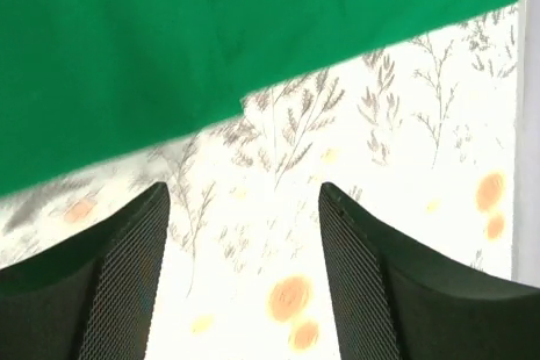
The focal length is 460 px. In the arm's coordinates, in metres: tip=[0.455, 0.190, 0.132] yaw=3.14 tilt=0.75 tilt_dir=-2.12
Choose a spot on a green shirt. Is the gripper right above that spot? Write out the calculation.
Green shirt: pixel (79, 12)
Spot straight below the gripper: (159, 123)
Offset right in the image ~ -0.034 m
Offset up in the image ~ 0.058 m
Image right, in the arm's axes = (cos(yaw), sin(yaw)) = (cos(3.14), sin(3.14)) = (-1.000, 0.002)
Image up, in the arm's axes = (-sin(yaw), cos(yaw)) = (-0.002, -1.000)
Move = offset right * image right + offset up * image up = -0.034 * (-1.000, 0.002) + 0.058 * (-0.002, -1.000) = (0.034, -0.058) m
Goal = tip + move = (0.455, 0.190) + (0.034, -0.058) = (0.489, 0.132) m
Distance to move = sqrt(0.034**2 + (-0.058)**2) = 0.067 m
Lined up (within 0.02 m)? 0.067 >= 0.02, so no
